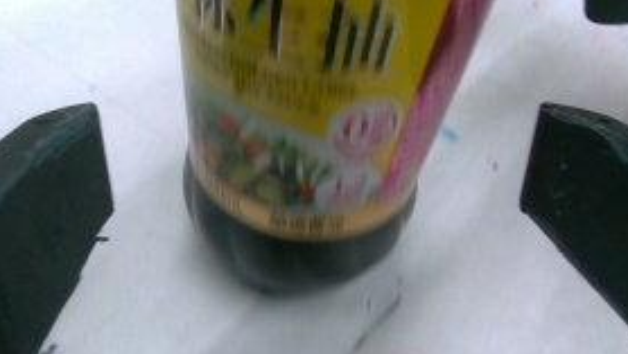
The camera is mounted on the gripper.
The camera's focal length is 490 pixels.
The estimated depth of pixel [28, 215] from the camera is 6.7 cm.
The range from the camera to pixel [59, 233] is 7.6 cm.
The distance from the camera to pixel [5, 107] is 20.8 cm.
